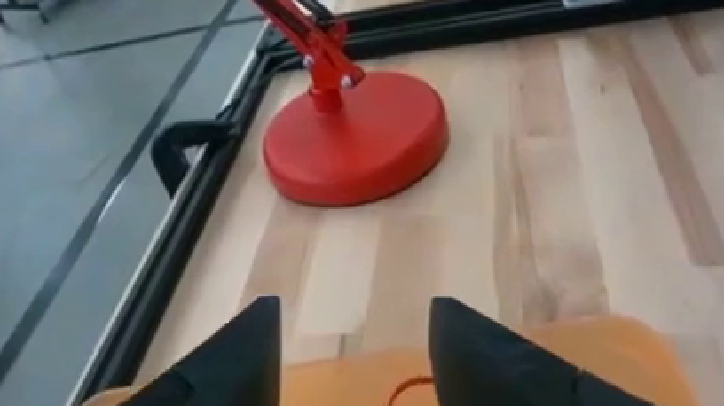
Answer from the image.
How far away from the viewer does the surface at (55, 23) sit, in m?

3.419 metres

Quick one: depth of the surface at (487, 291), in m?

0.335 metres

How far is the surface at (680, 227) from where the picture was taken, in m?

0.342 metres

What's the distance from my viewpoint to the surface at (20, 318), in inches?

62.9 inches

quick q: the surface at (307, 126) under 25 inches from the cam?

yes

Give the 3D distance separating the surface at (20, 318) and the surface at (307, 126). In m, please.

1.554 metres

